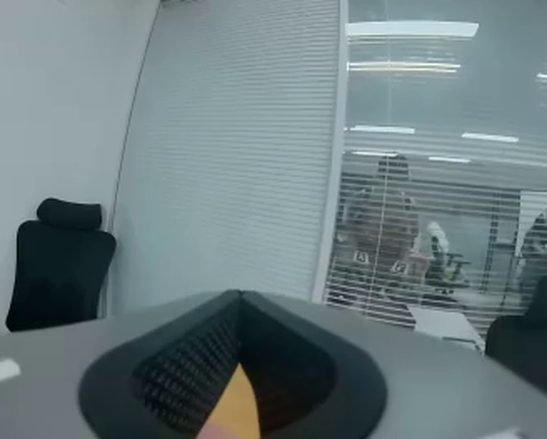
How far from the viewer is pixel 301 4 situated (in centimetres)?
83.9

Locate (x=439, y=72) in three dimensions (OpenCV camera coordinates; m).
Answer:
(0.597, -0.478, 0.713)

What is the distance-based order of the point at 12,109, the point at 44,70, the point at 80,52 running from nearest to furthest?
the point at 12,109
the point at 44,70
the point at 80,52

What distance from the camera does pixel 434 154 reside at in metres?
0.748

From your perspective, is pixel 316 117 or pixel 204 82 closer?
pixel 316 117

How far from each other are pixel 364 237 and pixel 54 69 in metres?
1.671

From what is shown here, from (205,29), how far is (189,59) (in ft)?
0.593

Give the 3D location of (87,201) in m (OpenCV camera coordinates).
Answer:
(-1.077, -0.071, 1.237)

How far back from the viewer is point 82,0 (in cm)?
85.8

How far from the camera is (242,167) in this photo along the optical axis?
0.953 meters

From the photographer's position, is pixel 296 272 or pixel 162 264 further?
pixel 162 264

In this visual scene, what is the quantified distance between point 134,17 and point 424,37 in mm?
1665

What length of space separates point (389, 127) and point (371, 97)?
12.5 centimetres

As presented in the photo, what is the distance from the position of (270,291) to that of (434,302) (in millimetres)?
558

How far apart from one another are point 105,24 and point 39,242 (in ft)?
4.423

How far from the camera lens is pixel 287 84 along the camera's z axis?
0.880 meters

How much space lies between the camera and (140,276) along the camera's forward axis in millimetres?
1148

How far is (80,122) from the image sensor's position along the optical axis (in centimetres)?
109.9

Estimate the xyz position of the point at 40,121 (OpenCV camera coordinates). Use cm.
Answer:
(-118.8, -45.8, 90.0)

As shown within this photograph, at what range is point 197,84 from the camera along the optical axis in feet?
3.305

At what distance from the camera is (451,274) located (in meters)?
0.756

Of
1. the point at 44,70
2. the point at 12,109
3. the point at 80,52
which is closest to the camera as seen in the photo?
the point at 12,109

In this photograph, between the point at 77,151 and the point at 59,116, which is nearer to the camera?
the point at 59,116
